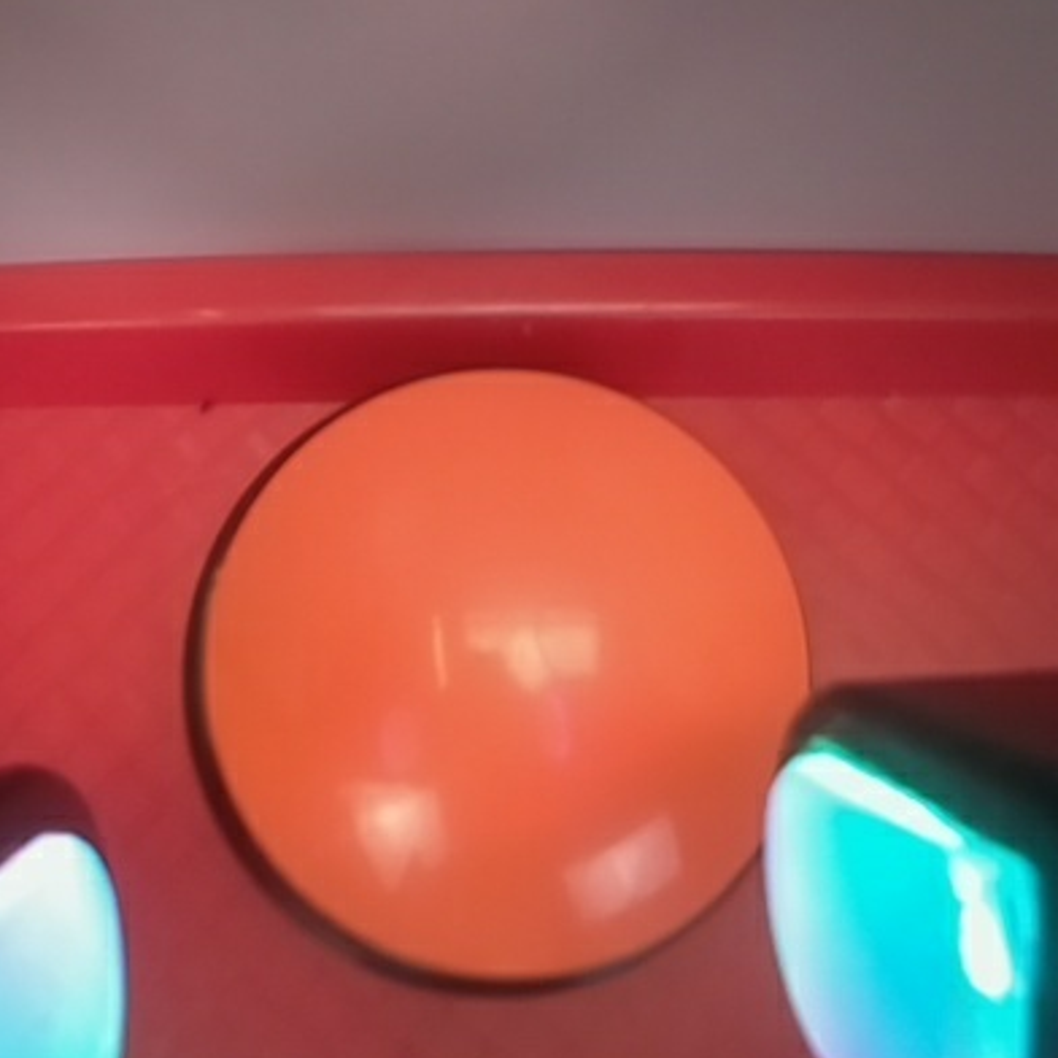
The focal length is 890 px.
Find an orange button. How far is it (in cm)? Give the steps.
Position in the image: (497, 667)
Endpoints: (399, 959), (597, 387)
Size in the image = √((597 − 399)² + (959 − 387)²) = 605 px
True size ≈ 6.9 cm
Distance = focal length × true size / size in the image = 890 × 6.9 / 605 = 10.2 cm
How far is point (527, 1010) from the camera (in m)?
0.125
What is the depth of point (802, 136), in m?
0.118
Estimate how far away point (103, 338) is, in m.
0.132
